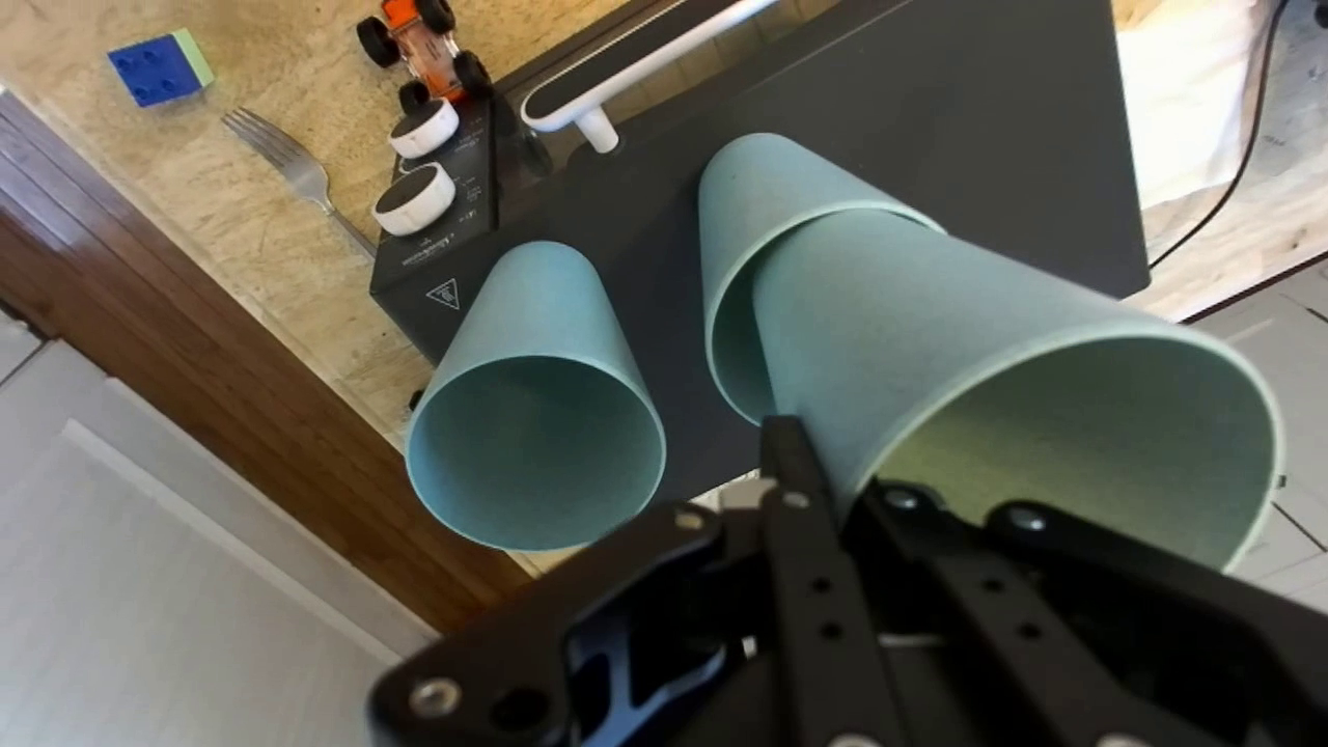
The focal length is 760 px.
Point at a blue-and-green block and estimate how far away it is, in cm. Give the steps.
Position in the image: (163, 68)
Opposite edges: (124, 81), (202, 56)
Size in the image = √((202 − 124)² + (81 − 56)²) = 82 px
Real size ≈ 4.7 cm
Depth = focal length × real size ÷ size in the image = 760 × 4.7 ÷ 82 = 43.6 cm
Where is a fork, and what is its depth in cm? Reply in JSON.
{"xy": [260, 133], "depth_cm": 49.7}
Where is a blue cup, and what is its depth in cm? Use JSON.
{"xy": [536, 429], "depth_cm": 33.3}
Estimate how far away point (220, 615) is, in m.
1.582
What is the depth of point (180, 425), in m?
1.693
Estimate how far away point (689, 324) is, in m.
0.389
